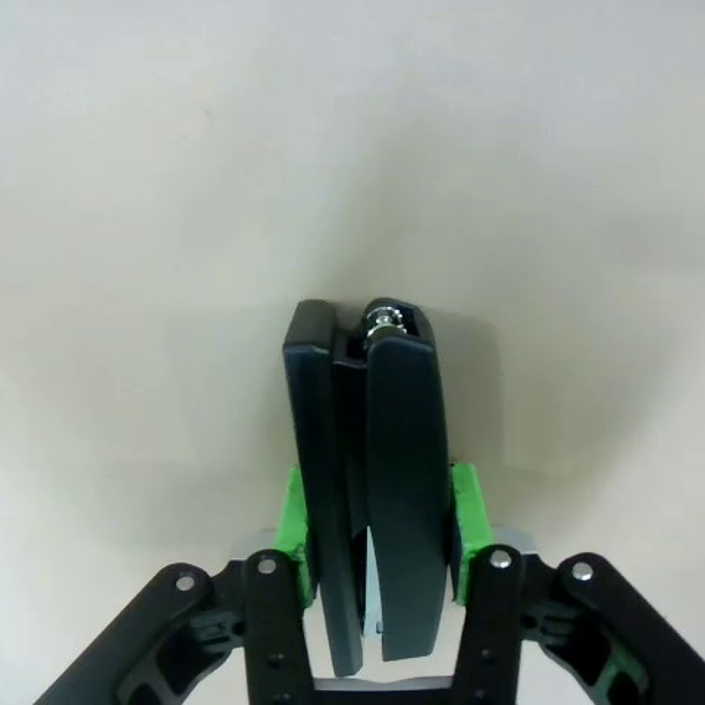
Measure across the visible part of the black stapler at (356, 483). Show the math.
Real span ≈ 3.4 cm
Edges: (305, 491), (448, 470)
Apparent span = √((448 - 305)² + (491 - 470)²) = 145 px
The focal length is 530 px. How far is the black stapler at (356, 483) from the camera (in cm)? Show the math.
Distance = focal length × real span / apparent span = 530 × 3.4 / 145 = 12.4 cm
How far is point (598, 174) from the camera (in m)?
0.118
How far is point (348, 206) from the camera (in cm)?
12.6
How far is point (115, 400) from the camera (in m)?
0.152
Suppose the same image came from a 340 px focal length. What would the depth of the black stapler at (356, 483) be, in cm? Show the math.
Distance = focal length × real span / apparent span = 340 × 3.4 / 145 = 8.0 cm
